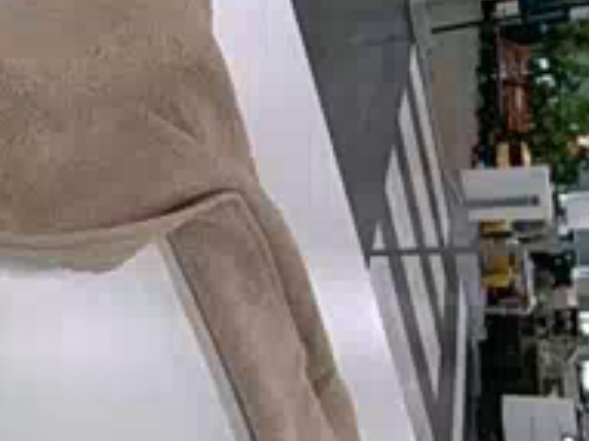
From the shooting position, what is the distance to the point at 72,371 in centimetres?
30.2

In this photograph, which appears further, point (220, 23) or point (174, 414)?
point (220, 23)

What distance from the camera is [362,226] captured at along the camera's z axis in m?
4.264

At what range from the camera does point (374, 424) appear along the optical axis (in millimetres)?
777

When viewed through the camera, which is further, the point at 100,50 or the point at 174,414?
the point at 174,414

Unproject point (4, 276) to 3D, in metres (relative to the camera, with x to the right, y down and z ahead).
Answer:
(-0.121, 0.024, 0.264)

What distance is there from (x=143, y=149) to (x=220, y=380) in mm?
181

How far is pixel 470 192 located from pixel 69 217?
26.187 ft

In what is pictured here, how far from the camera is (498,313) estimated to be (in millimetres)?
9388

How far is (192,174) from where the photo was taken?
328mm

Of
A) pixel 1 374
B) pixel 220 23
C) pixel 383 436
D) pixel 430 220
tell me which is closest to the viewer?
pixel 1 374

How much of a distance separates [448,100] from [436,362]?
3.474m

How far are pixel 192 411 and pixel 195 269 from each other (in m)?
0.087

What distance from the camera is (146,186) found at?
309 mm

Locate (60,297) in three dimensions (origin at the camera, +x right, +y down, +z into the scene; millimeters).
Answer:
(-108, 36, 296)

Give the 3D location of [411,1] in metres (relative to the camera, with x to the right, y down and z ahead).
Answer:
(1.104, -2.128, 6.639)

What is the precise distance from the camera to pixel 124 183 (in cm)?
30.1

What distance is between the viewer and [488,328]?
942.8 cm

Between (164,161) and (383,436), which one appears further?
(383,436)

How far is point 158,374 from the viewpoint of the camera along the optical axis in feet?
1.201

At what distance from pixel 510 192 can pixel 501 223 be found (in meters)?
0.885

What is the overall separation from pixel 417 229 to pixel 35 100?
5.806m

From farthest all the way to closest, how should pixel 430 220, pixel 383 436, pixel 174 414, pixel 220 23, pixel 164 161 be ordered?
1. pixel 430 220
2. pixel 383 436
3. pixel 220 23
4. pixel 174 414
5. pixel 164 161
